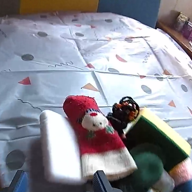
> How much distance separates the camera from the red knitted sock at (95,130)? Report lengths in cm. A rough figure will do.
21
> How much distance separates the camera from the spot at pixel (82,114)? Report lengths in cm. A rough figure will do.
22
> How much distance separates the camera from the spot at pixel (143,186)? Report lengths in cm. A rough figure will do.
20
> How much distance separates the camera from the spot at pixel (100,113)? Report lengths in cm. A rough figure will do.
23
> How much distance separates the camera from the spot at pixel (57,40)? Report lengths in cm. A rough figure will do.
45
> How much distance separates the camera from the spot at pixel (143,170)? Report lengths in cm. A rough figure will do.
20
